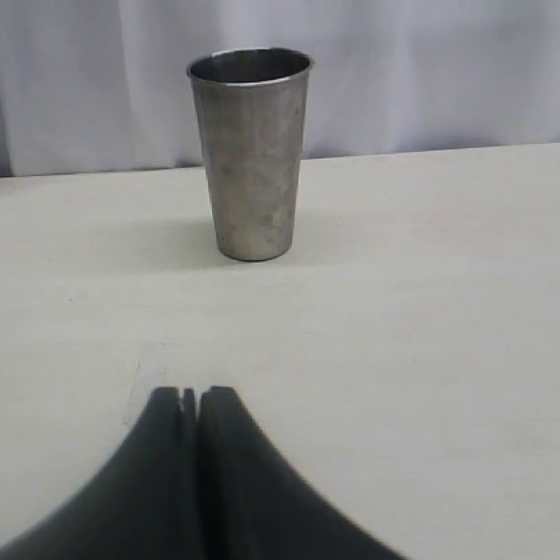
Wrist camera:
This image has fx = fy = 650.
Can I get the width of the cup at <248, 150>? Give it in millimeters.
72 mm
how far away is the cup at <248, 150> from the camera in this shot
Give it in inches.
18.0 in
